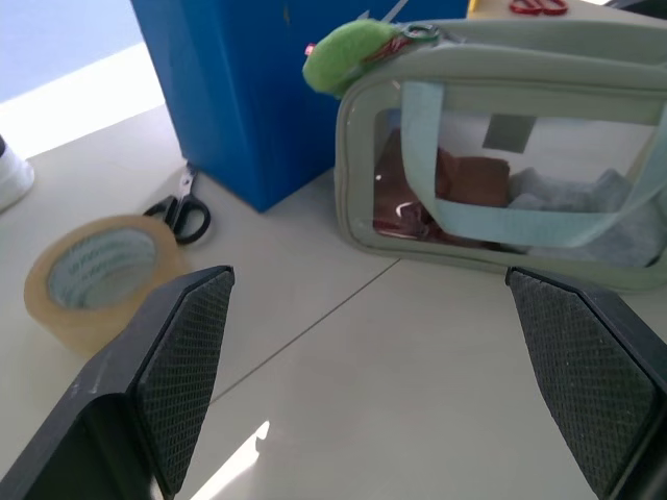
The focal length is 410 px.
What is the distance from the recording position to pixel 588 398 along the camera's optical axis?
7.2cm

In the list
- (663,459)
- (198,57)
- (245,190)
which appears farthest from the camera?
(245,190)

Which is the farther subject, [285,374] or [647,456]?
[285,374]

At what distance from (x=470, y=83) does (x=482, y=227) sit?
9.5 centimetres

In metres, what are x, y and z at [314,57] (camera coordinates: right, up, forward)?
(-0.010, 0.109, 0.231)

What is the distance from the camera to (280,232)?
1.197ft

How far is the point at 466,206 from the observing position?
11.00 inches

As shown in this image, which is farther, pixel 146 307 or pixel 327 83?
pixel 327 83

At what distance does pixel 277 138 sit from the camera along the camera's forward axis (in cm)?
34.6

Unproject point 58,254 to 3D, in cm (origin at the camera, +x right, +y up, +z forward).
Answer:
(-19.9, -0.3, 29.7)

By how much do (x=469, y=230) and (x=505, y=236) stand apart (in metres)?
0.025

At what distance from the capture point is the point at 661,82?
21.4 centimetres

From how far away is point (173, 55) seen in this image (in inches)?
12.30

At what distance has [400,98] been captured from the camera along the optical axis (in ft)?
0.831

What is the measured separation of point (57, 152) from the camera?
46.9cm

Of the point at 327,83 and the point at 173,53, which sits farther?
the point at 173,53

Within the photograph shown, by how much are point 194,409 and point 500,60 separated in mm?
238

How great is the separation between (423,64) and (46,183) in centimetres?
40.8

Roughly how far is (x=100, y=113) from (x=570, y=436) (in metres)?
0.607

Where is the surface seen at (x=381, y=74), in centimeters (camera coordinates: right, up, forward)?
(3.0, 10.6, 24.6)

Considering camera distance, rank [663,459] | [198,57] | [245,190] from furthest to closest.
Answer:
[245,190]
[198,57]
[663,459]

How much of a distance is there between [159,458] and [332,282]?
0.868 ft

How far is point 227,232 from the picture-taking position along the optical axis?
36.8cm
